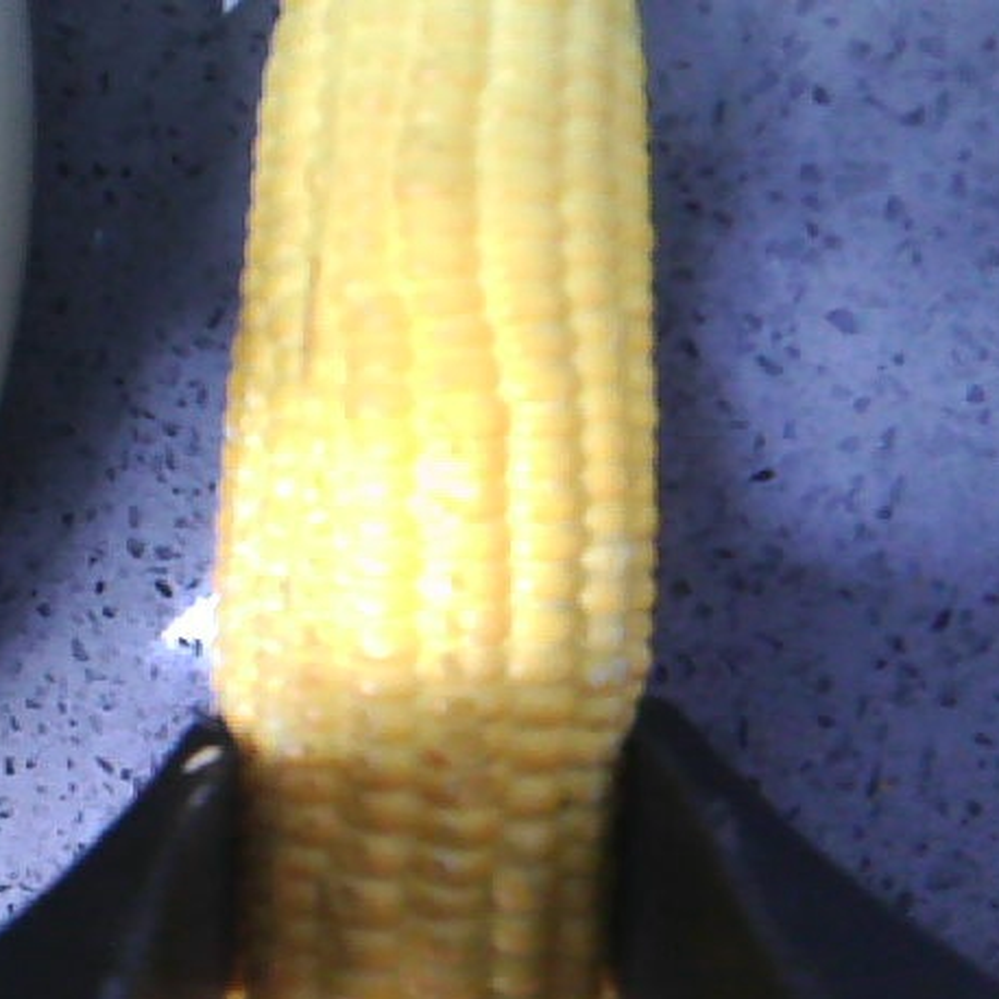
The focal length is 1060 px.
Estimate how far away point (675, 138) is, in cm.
11.6
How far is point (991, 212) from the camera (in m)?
0.116
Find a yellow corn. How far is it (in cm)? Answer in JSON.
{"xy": [439, 491], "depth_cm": 8.8}
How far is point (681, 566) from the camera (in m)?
0.125
